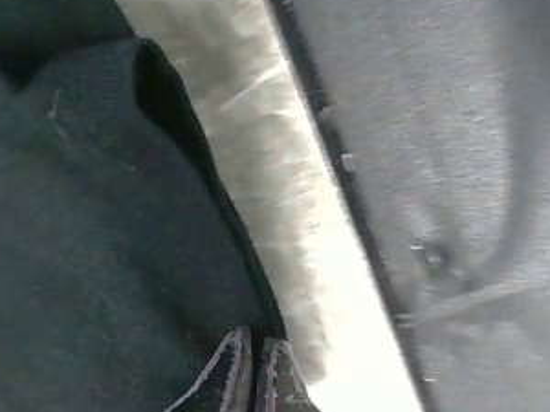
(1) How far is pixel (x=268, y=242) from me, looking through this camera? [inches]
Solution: Approximately 7 inches.
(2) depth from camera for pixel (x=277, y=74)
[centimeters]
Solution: Approximately 16 centimeters.
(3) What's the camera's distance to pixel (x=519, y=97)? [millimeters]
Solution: Approximately 158 millimeters.
